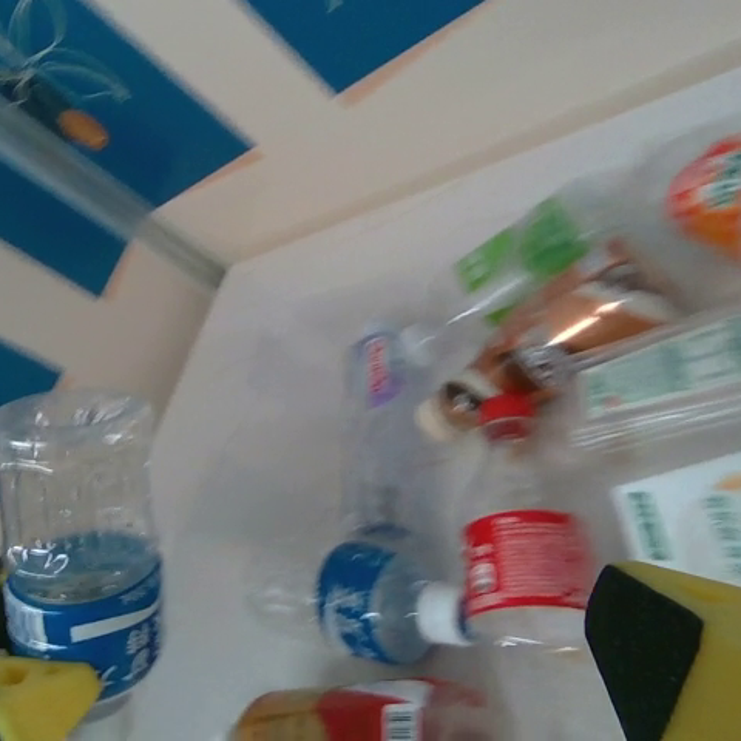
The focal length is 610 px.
To crop this photo so the red label located at x=525, y=554 is cut out but the orange label located at x=713, y=193 stays in, which side should be trimmed: right or left? Answer: left
Going by the picture, should the red label located at x=525, y=554 be shifted left or right to make it less off-centre? Answer: left
Which of the orange label located at x=713, y=193 or the red label located at x=525, y=554 has the larger y coordinate if y increases downward in the image? Answer: the red label
Relative to the gripper in the camera image, which side does the orange label located at x=713, y=193 occupy, right or left? Answer: right
